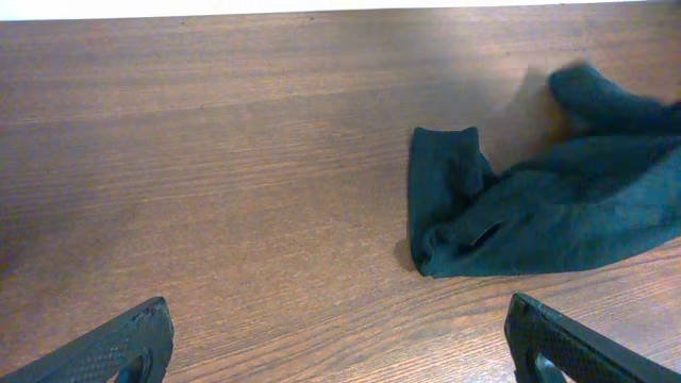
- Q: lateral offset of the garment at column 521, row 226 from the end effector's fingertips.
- 18 centimetres to the right
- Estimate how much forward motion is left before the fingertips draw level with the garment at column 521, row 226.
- 21 centimetres
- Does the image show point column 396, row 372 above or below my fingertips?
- below
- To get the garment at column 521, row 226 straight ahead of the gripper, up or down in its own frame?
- down
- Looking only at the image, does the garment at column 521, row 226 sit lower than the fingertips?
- no
